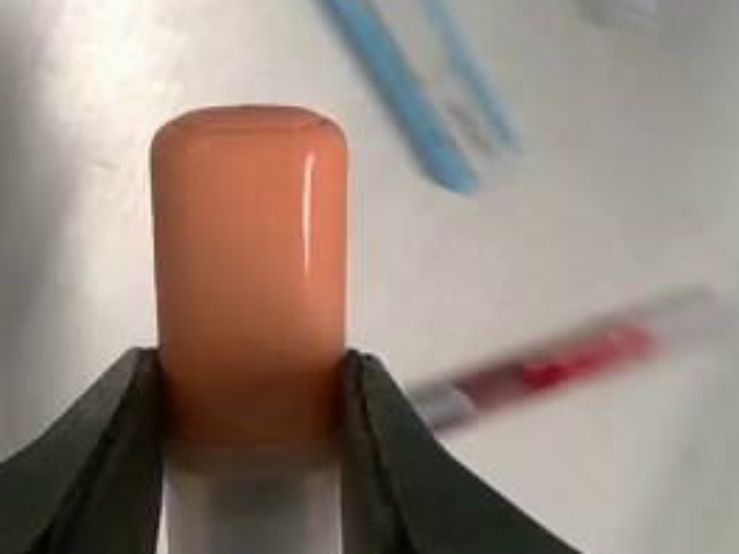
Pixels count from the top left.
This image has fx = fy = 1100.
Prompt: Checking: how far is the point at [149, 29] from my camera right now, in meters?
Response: 0.202 meters

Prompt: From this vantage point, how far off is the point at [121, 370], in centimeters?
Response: 13.3 centimeters

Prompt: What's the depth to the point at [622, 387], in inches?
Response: 11.4 inches

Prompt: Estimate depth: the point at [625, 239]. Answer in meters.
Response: 0.276 meters

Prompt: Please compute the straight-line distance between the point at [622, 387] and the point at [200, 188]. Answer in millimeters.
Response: 189 millimeters

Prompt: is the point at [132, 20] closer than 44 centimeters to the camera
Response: yes

